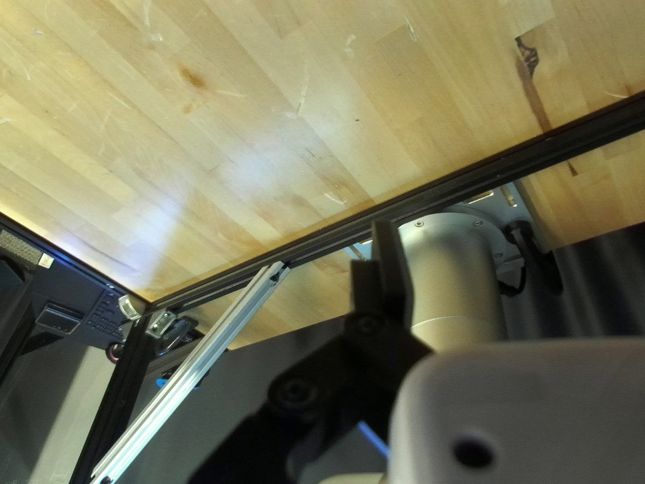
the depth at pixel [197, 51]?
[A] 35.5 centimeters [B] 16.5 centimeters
A
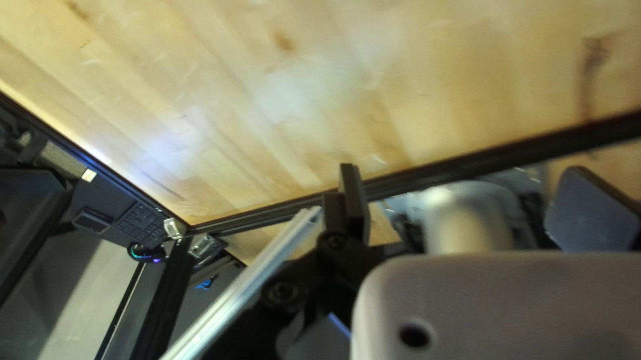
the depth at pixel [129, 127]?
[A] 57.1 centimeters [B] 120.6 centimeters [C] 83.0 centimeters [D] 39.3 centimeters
D
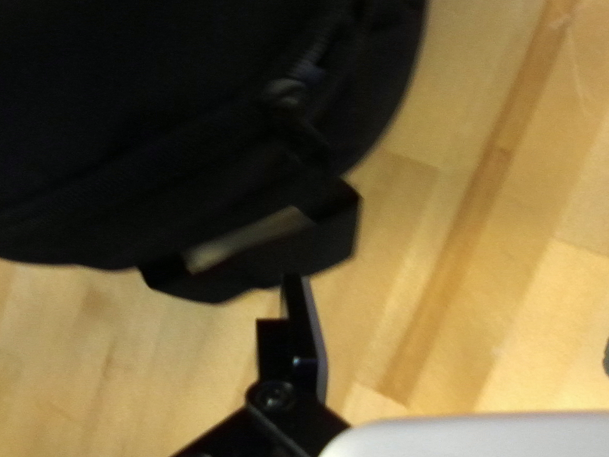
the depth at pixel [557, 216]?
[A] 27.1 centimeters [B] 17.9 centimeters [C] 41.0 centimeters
A
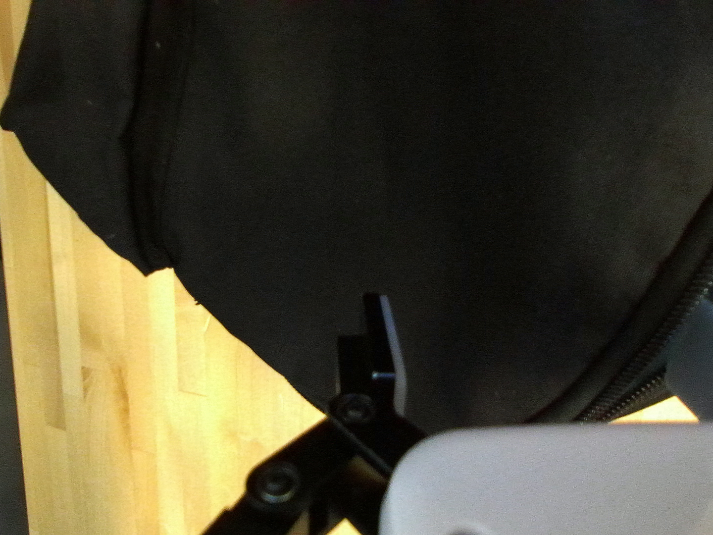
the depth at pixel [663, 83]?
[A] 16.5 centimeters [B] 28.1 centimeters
A
